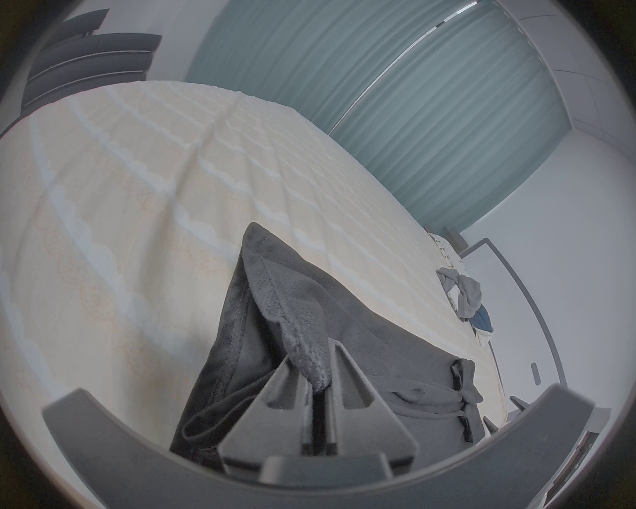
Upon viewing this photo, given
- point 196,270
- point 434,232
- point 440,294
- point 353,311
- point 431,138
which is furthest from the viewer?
point 434,232

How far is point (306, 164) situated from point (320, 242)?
0.239 m

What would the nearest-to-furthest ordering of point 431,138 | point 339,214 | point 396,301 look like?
1. point 396,301
2. point 339,214
3. point 431,138

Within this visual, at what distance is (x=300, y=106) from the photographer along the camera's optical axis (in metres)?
1.153

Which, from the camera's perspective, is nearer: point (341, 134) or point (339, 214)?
point (339, 214)

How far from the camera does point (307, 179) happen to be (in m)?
0.310

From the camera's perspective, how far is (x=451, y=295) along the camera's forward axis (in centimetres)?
53.1

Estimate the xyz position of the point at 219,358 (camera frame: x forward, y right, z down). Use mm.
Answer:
(80, -55, 58)

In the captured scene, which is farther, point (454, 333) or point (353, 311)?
point (454, 333)

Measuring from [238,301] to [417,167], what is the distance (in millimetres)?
1708

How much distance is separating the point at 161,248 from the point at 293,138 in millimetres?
480

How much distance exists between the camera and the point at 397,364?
151mm

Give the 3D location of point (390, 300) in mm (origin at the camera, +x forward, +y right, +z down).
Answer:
(243, 111, 70)

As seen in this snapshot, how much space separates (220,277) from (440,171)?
1.812 m

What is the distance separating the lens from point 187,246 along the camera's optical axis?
0.107m

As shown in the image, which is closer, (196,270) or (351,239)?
(196,270)

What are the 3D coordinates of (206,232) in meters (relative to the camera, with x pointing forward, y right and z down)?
(0.123, -0.088, -0.017)

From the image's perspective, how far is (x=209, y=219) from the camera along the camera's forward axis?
0.130m

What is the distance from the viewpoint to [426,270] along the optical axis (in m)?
0.521

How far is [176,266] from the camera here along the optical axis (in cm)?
9.4

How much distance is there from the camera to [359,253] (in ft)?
0.872

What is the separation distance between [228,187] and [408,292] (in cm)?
34.4

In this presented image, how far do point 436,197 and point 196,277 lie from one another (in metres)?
1.902
